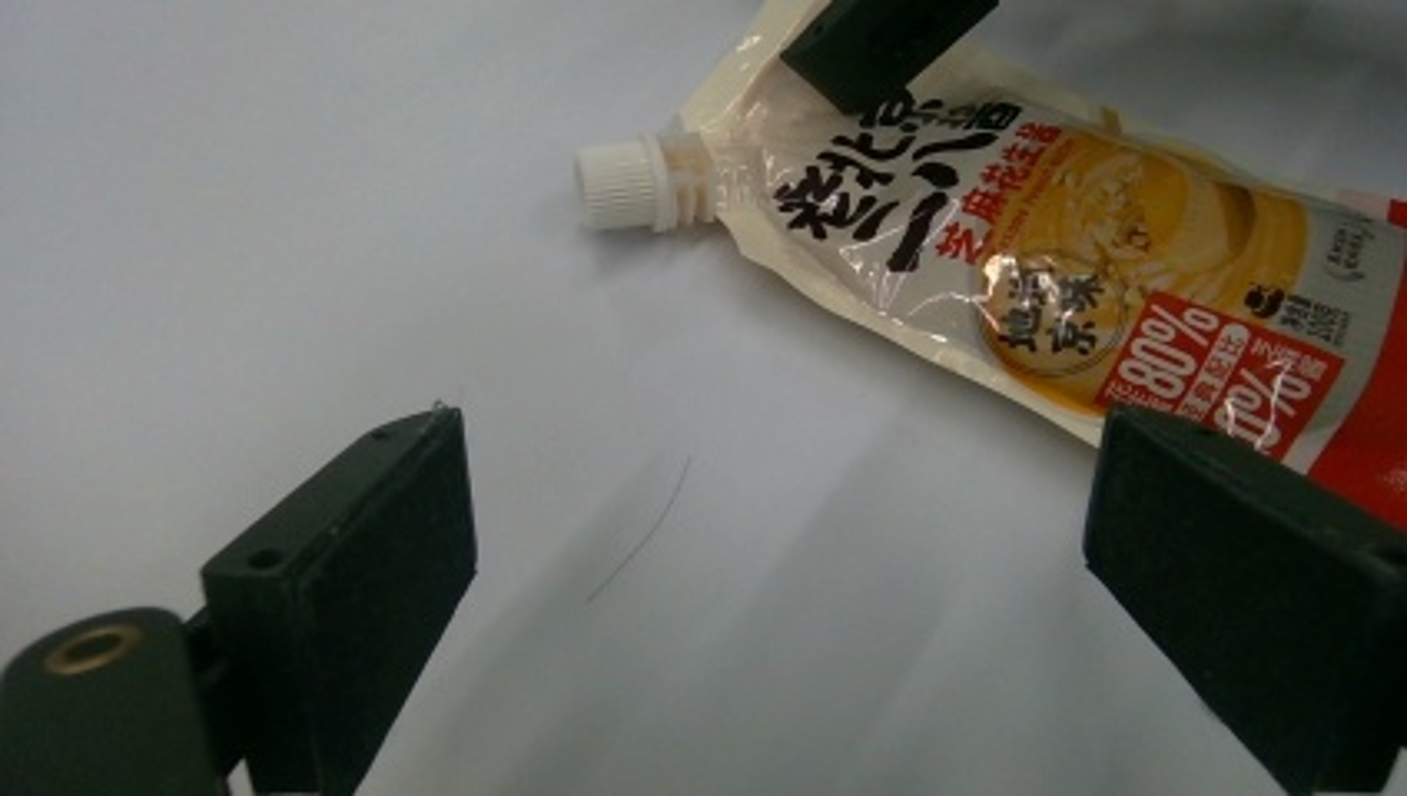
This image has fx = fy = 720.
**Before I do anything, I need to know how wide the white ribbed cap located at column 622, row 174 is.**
1.8 centimeters

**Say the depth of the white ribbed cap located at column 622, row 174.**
14.9 centimeters

